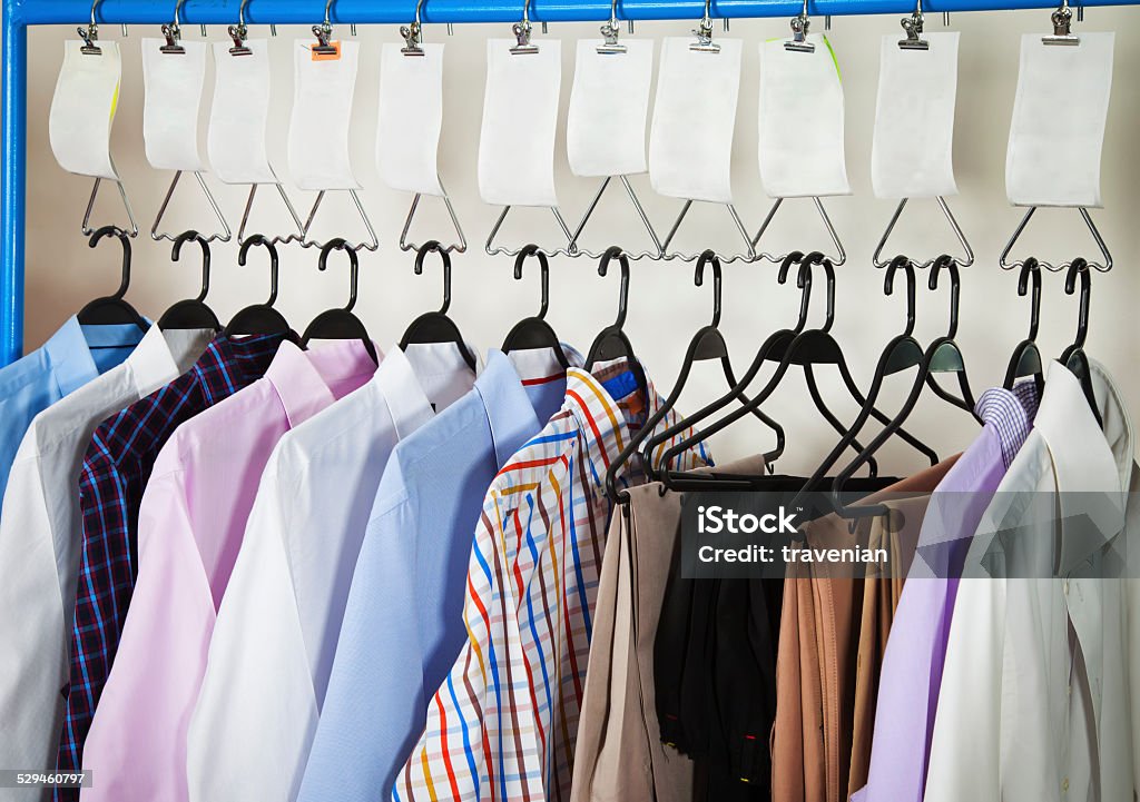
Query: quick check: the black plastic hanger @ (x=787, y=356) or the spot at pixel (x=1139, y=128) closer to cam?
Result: the black plastic hanger @ (x=787, y=356)
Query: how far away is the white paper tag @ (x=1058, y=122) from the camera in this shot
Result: roughly 132.6 cm
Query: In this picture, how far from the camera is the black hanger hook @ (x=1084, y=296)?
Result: roughly 136.9 cm
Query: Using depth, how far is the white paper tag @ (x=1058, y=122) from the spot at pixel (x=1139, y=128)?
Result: roughly 30.4 cm
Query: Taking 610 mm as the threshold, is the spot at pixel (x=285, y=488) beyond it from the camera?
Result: yes
